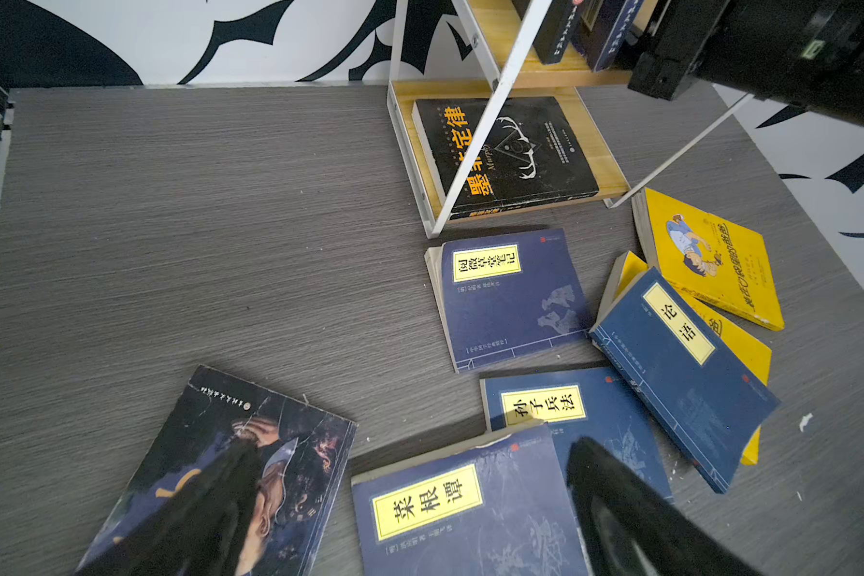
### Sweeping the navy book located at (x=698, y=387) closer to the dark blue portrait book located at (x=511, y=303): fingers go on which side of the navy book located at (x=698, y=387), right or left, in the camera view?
right

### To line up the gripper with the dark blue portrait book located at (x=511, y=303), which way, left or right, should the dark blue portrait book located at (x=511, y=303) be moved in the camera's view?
left

